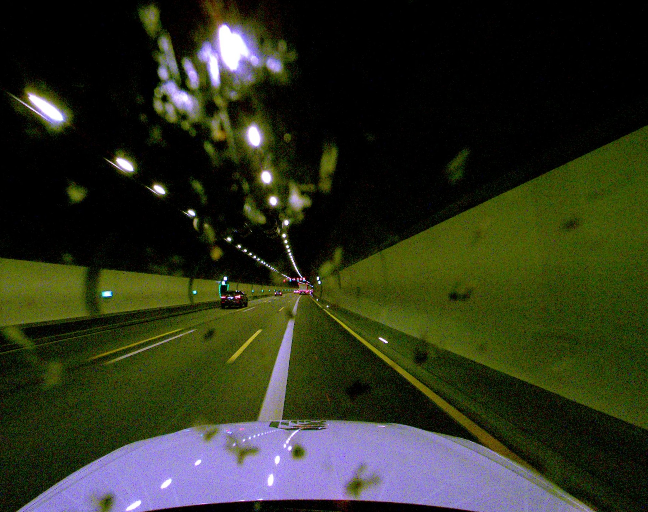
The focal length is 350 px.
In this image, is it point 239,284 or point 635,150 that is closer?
point 635,150

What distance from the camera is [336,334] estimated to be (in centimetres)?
1169

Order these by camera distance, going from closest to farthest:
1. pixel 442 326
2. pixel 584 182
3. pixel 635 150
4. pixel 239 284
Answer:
pixel 635 150
pixel 584 182
pixel 442 326
pixel 239 284

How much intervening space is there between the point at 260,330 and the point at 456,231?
27.3 feet

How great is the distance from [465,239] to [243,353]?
5.82m

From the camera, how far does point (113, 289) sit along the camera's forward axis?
912 inches

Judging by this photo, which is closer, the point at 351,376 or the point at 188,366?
the point at 351,376

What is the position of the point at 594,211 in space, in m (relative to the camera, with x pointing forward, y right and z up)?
(4.64, 3.27, 0.50)

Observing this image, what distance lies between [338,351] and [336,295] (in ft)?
84.5

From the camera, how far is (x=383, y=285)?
50.6ft

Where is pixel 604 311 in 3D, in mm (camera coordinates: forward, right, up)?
(4451, 3324, -679)

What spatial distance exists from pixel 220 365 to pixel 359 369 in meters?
2.93

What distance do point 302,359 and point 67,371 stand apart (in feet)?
16.5

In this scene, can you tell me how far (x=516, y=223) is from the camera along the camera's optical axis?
6144 millimetres

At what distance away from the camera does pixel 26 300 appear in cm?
1536

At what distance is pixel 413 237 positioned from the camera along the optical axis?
10.8 m

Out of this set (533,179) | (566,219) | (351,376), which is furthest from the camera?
(351,376)

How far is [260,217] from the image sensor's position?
2751cm

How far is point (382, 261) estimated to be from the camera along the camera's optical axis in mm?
15177

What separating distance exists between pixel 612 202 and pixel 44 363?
36.0 feet

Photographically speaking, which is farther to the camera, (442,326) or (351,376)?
(442,326)

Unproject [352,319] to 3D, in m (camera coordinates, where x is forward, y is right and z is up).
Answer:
(16.48, 1.25, -3.00)

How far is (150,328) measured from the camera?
14877mm
